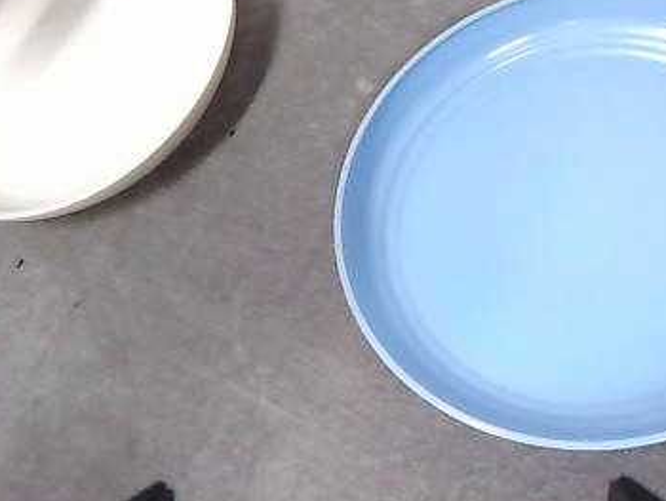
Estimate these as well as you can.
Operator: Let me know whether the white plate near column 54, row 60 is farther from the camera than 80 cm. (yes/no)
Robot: No
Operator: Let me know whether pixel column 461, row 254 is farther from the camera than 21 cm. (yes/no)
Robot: Yes
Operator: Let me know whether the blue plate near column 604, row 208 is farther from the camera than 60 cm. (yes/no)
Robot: No
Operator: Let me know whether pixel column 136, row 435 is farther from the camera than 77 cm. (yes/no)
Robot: No
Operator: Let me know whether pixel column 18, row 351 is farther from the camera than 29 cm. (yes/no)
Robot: Yes
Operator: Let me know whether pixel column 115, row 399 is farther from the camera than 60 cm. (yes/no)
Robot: No
